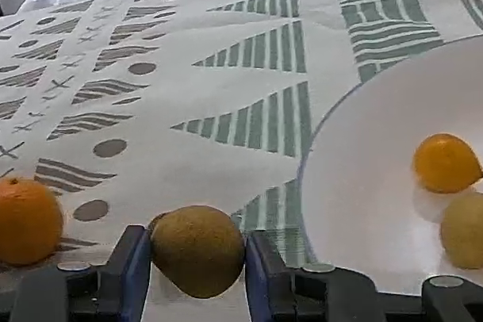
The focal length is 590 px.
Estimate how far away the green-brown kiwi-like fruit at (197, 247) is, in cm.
14.1
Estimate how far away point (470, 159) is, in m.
0.22
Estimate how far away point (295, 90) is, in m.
0.32
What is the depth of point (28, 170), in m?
0.31
